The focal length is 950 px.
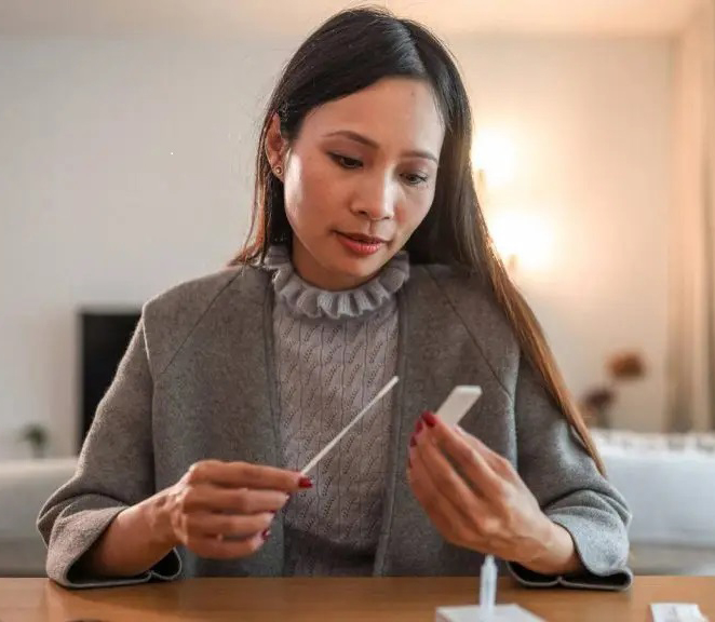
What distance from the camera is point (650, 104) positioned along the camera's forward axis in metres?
4.38

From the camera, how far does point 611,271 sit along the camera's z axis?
14.3 feet

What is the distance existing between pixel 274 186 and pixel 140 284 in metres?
3.36

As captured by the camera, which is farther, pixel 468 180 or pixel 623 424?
pixel 623 424

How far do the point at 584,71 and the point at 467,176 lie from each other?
3649mm

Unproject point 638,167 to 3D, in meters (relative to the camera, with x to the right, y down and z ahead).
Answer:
(1.30, -0.66, 4.38)

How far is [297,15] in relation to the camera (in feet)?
13.7

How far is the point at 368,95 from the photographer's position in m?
0.89

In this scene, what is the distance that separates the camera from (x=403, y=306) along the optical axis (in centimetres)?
102

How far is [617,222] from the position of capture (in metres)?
4.38

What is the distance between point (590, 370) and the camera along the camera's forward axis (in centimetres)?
434

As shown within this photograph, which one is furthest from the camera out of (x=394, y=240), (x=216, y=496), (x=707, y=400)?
(x=707, y=400)

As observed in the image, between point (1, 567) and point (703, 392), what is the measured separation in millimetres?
3272

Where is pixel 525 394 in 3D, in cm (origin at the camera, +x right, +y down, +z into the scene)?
(17, 8, 96)

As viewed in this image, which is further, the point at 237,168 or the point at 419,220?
the point at 237,168

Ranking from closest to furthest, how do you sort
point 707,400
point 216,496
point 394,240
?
point 216,496
point 394,240
point 707,400

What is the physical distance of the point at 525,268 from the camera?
4312 millimetres

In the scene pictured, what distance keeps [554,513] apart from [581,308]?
11.8ft

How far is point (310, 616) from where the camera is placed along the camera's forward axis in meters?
0.70

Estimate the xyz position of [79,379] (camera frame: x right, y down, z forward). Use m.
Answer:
(-1.25, 0.31, 4.27)

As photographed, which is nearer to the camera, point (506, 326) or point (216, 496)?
point (216, 496)

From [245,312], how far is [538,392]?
315 millimetres

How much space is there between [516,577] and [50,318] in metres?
3.79
